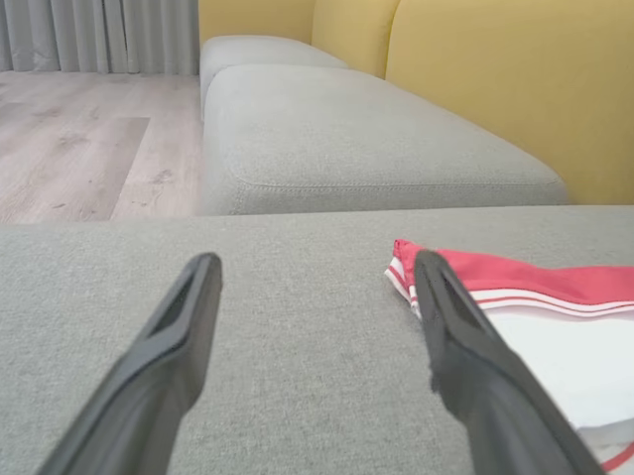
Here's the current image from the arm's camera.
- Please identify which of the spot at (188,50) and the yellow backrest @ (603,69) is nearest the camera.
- the yellow backrest @ (603,69)
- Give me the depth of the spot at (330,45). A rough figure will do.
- 2.3 metres
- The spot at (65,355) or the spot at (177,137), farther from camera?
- the spot at (177,137)
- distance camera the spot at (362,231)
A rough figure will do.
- 0.4 metres
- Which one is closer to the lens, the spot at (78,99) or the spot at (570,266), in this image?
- the spot at (570,266)
